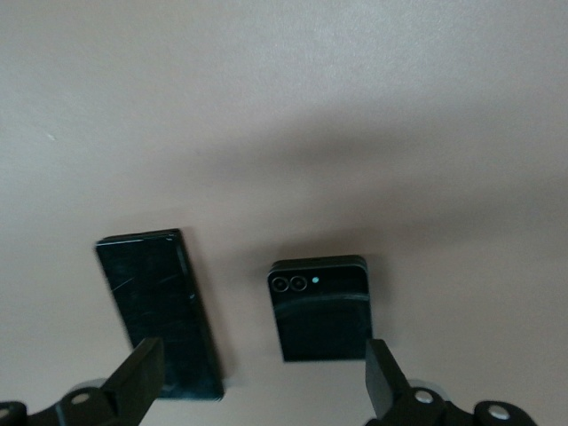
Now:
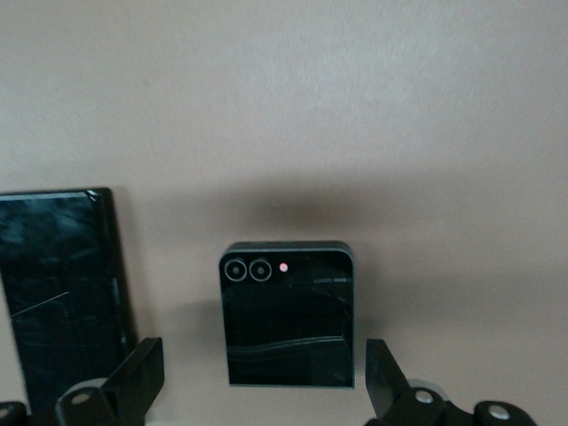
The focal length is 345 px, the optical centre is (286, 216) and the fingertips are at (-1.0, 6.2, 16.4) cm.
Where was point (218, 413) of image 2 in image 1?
[278, 380]
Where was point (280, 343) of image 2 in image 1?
[318, 333]
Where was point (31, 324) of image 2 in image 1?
[139, 327]
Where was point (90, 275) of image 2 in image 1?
[175, 293]
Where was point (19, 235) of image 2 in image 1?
[121, 269]
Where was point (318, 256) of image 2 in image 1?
[340, 269]
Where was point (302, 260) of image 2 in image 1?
[328, 273]
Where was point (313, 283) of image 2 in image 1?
[338, 289]
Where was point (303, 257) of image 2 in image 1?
[329, 271]
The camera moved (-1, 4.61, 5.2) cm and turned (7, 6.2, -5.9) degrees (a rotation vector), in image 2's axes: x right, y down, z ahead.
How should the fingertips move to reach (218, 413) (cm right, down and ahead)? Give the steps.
In image 1: (278, 380)
Lens distortion: small
Without the rotation = (278, 380) rotated by (-7, -6.2, 5.9) degrees = (218, 434)
Shift in y = 434 − 413 = 21 px
Pixels from centre = 434 − 216 = 218 px
Depth = (focal length × move down − pixels from centre × move ahead) / shift = (345 × 4.61 − 218 × 5.2) / 21 = (1590.45 − 1133.6) / 21 = 456.85 / 21 = 21.8 cm
Right of the camera = (x − centre x) × depth / focal length = (218 − 286) × 21.8 / 345 = -4.3 cm
Down from the camera = (y − centre y) × depth / focal length = (413 − 216) × 21.8 / 345 = 12.4 cm
From the fingertips = (right, down, depth) − fingertips = (-4.3, 12.4, 21.8) − (-1.0, 6.2, 16.4) = (-3.3, 6.2, 5.4) cm
Would closing now pinch that exact spot? no
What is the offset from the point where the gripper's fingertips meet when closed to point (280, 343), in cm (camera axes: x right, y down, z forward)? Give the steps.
In image 1: (318, 333)
Lens distortion: small
Without the rotation = (318, 333) rotated by (-7, -6.2, 5.9) degrees = (266, 383)
Shift in y = 383 − 343 = 40 px
Pixels from centre = 383 − 216 = 167 px
Depth = (focal length × move down − pixels from centre × move ahead) / shift = (345 × 4.61 − 167 × 5.2) / 40 = (1590.45 − 868.4) / 40 = 722.05 / 40 = 18.1 cm
Right of the camera = (x − centre x) × depth / focal length = (280 − 286) × 18.1 / 345 = -0.3 cm
Down from the camera = (y − centre y) × depth / focal length = (343 − 216) × 18.1 / 345 = 6.7 cm
From the fingertips = (right, down, depth) − fingertips = (-0.3, 6.7, 18.1) − (-1.0, 6.2, 16.4) = (0.7, 0.5, 1.7) cm
Would closing now pinch that exact spot? no
